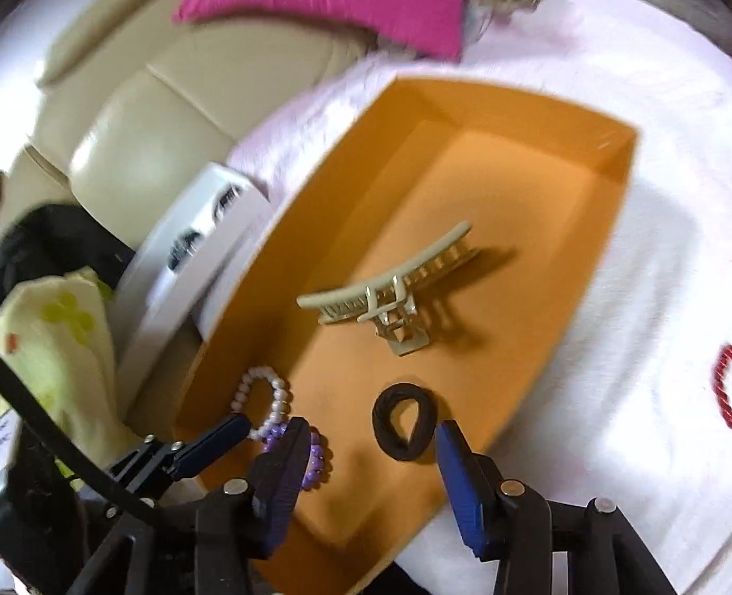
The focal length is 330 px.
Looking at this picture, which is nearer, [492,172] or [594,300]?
[594,300]

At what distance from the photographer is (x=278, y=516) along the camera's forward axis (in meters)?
0.069

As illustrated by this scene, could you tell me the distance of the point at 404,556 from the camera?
0.541 feet

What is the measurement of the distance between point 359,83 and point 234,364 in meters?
0.393

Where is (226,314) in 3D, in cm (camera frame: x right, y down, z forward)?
(-11.0, 1.1, 24.1)

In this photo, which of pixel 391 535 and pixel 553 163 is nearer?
pixel 391 535

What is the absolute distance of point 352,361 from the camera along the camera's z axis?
0.743 feet

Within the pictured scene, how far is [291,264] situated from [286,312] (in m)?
0.042

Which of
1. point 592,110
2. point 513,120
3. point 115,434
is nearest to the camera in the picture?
point 592,110

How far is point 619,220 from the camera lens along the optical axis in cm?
17.9

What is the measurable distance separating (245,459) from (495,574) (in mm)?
218

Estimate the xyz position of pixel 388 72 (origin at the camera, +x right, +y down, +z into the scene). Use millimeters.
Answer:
(30, -319, 375)

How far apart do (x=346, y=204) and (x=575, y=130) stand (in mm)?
191

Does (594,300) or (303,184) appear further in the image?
(303,184)

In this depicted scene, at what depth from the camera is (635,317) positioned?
6.09 inches

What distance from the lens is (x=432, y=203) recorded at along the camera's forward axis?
243 millimetres

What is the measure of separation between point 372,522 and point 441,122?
324 mm

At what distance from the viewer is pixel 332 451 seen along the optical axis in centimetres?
21.1

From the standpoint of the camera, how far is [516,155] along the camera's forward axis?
0.729ft

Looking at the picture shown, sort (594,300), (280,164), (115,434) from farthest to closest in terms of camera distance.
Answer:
(280,164) > (115,434) > (594,300)

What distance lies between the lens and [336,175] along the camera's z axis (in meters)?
0.252

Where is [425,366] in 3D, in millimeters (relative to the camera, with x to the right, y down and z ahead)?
(38, 44, 202)

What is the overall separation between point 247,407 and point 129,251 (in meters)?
0.377
